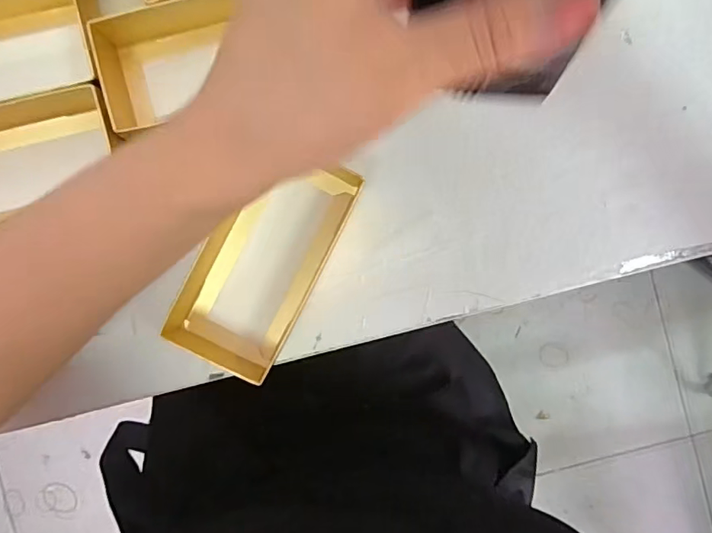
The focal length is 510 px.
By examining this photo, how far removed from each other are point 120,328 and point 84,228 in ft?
0.356

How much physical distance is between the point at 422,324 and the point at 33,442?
41.09 inches

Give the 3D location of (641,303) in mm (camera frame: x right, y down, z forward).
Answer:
(566, 73, 1014)

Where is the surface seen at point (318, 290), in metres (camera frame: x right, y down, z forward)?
(-0.021, 0.013, 0.282)

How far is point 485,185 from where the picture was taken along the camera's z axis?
0.279m

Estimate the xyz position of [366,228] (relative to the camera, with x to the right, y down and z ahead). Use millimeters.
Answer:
(6, -21, 279)

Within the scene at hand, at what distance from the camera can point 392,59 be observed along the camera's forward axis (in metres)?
0.151

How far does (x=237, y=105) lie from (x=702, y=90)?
0.855 ft

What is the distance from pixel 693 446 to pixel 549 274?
99.8 cm

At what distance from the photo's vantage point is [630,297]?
3.334ft

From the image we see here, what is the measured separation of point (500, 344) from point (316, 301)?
805 millimetres

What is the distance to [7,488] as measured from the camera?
0.981 m

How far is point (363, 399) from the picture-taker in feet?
1.363

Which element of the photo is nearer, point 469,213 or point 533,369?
point 469,213

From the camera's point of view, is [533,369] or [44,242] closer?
[44,242]

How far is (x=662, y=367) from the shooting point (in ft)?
3.337

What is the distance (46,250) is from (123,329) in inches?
4.03

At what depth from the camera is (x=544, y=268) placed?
0.281 metres

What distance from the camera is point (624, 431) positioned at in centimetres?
102.8

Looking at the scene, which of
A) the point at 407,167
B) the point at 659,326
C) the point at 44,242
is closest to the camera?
the point at 44,242

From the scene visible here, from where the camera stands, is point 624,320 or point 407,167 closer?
point 407,167

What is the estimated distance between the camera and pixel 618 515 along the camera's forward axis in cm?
101.9

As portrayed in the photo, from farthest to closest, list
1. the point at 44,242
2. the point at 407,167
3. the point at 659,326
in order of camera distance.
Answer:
the point at 659,326, the point at 407,167, the point at 44,242
